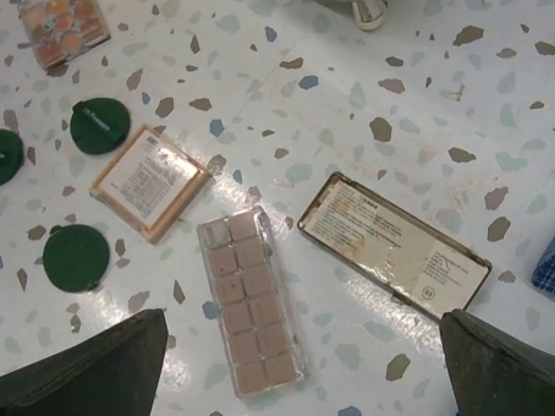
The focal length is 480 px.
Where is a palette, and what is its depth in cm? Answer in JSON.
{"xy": [237, 242], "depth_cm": 34.8}
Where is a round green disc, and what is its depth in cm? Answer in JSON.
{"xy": [77, 255], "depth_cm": 37.1}
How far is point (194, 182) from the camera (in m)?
0.364
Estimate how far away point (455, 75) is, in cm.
36.5
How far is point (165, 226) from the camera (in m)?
0.364
